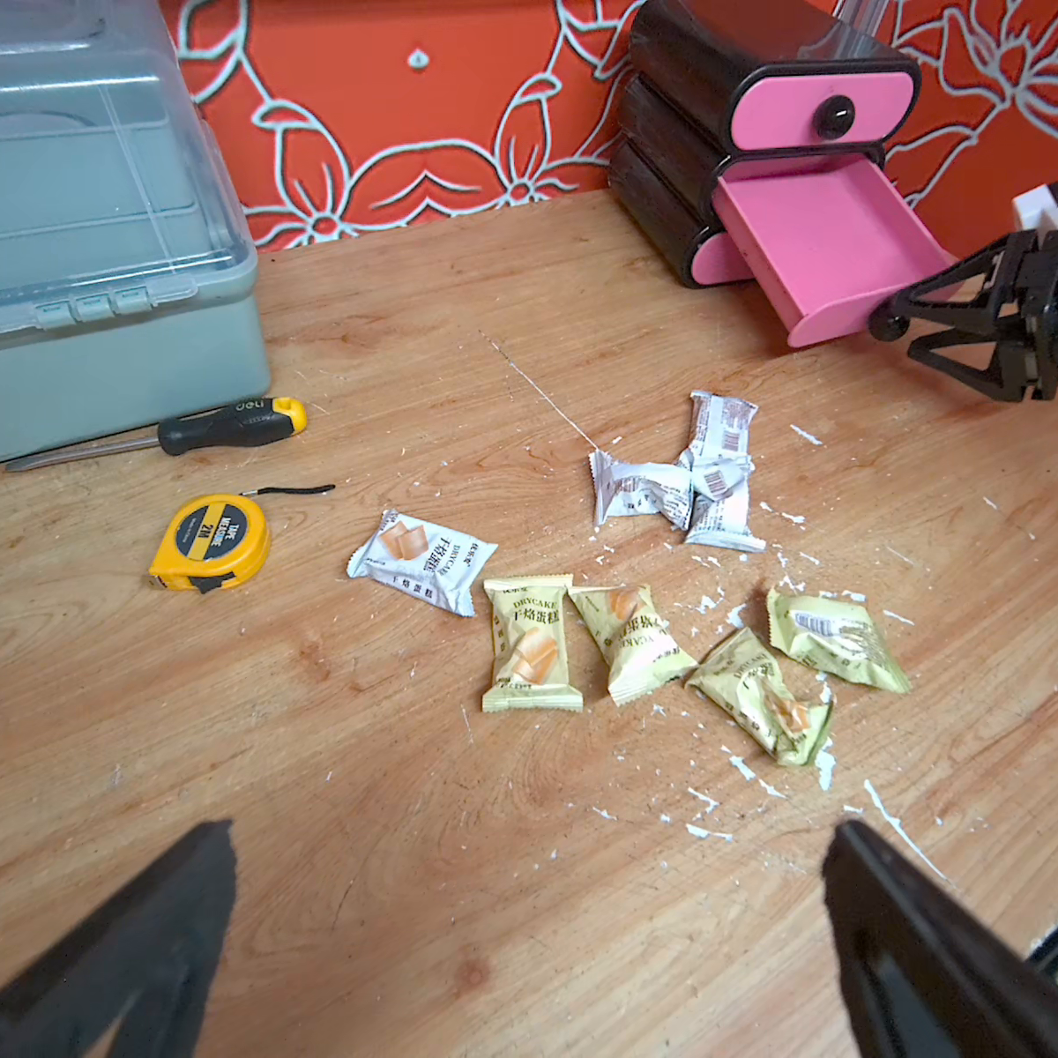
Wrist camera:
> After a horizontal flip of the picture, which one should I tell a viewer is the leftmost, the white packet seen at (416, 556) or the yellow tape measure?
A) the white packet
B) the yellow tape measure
A) the white packet
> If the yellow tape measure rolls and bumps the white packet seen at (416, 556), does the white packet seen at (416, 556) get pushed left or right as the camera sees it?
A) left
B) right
B) right
